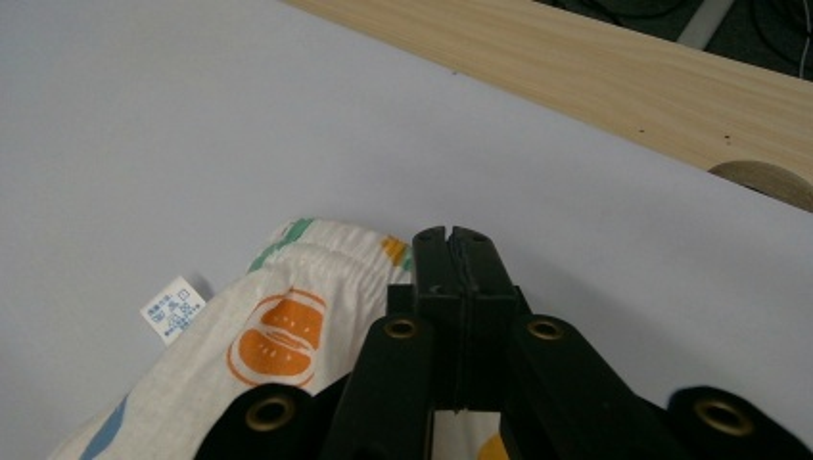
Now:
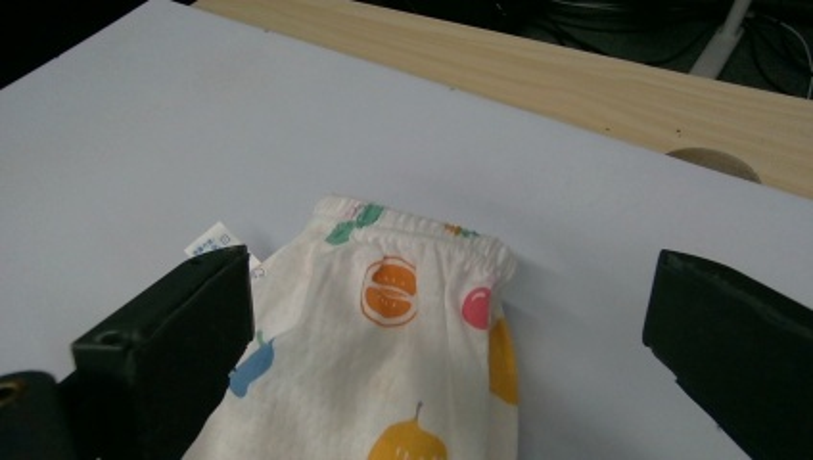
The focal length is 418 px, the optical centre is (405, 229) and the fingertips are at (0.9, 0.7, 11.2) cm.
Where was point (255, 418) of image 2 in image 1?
out of view
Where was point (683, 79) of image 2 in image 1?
[723, 64]
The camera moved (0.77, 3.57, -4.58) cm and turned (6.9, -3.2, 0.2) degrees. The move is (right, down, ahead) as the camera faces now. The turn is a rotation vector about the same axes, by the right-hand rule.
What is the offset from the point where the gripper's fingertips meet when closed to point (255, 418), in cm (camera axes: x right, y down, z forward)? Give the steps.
Match in image 1: out of view, so can't triangulate
Depth by eye: about 15.1 cm
Right of the camera = (x - centre x) * depth / focal length = (255 - 405) * 15.1 / 418 = -5.4 cm
Down from the camera = (y - centre y) * depth / focal length = (418 - 229) * 15.1 / 418 = 6.8 cm
From the fingertips = (right, down, depth) - fingertips = (-5.4, 6.8, 15.1) - (0.9, 0.7, 11.2) = (-6.3, 6.1, 3.9) cm
If I closed now, would that point be between the fingertips? no
